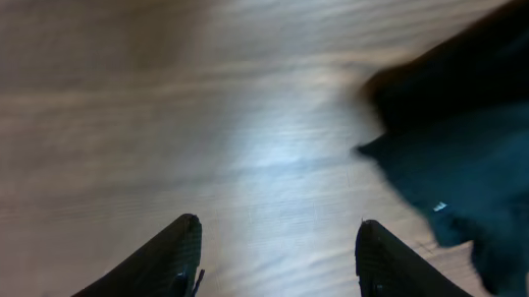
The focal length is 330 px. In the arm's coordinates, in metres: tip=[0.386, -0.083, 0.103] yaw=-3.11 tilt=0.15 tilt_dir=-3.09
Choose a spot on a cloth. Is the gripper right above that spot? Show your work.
Cloth: pixel (489, 150)
Going straight down, the gripper lands at: (252, 89)
Gap right in the image ≈ 0.162 m
Gap up in the image ≈ -0.049 m
Image right, in the arm's axes = (cos(yaw), sin(yaw)) = (cos(-3.11), sin(-3.11)) = (-1.000, -0.032)
Image up, in the arm's axes = (-sin(yaw), cos(yaw)) = (0.032, -1.000)
Move = gap right * image right + gap up * image up = 0.162 * (-1.000, -0.032) + (-0.049) * (0.032, -1.000) = (-0.164, 0.044) m
Goal = tip + move = (0.386, -0.083) + (-0.164, 0.044) = (0.222, -0.039) m
Length of the move = sqrt((-0.164)^2 + 0.044^2) = 0.170 m
Lined up (within 0.02 m)? 0.170 >= 0.02, so no
